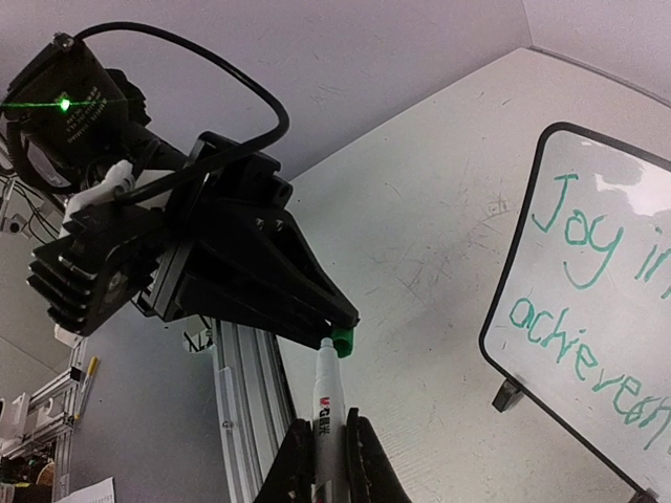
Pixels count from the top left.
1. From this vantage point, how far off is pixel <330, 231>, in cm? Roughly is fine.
56 centimeters or so.
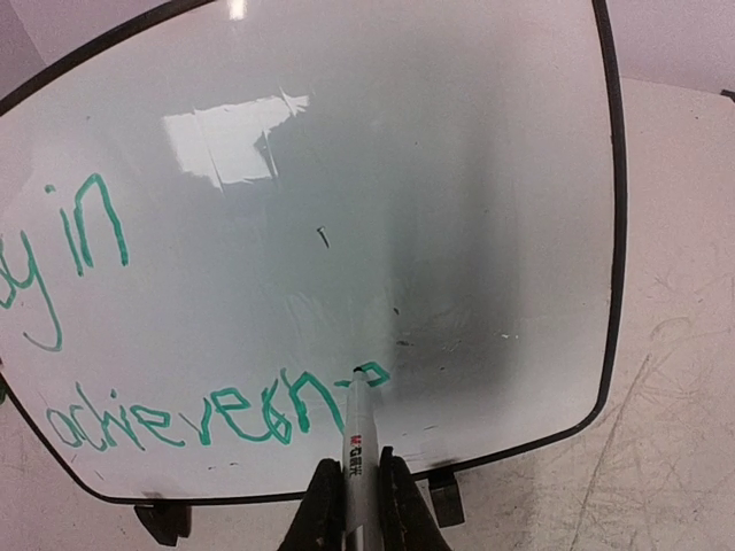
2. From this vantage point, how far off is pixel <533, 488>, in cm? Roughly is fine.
18 centimeters or so.
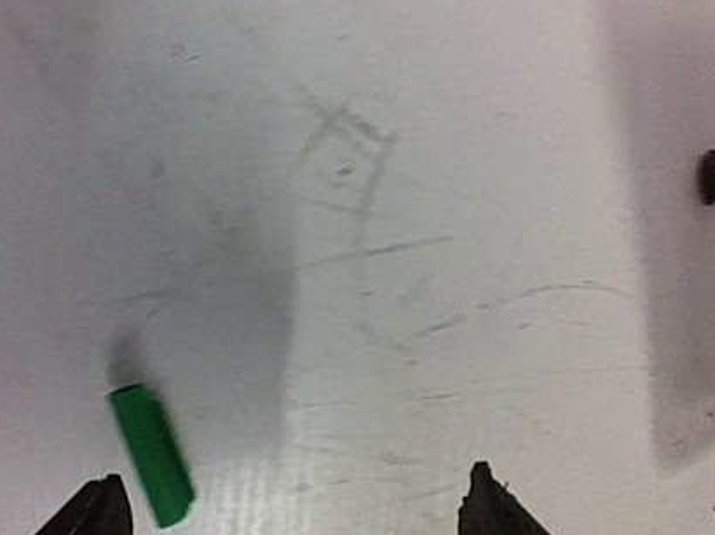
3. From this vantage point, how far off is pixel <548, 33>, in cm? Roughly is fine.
21 centimeters or so.
